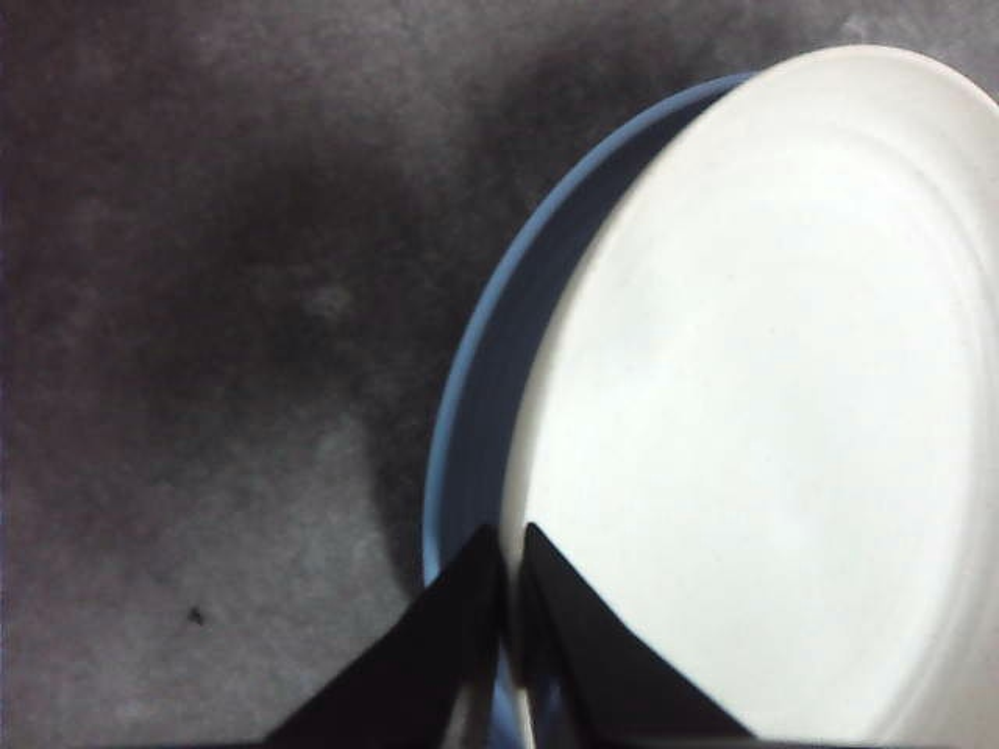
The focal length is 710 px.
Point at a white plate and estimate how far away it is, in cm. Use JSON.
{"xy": [765, 423], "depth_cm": 16.7}
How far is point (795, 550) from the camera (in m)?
0.18
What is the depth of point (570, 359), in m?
0.13
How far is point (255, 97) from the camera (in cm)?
14.2
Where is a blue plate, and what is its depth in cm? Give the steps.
Pixel: (470, 423)
Edge pixels: (424, 524), (660, 102)
Size in the image = √((660 − 424)² + (524 − 102)²) = 484 px
Real size ≈ 12.1 cm
Distance from the camera = focal length × real size ÷ size in the image = 710 × 12.1 ÷ 484 = 17.8 cm
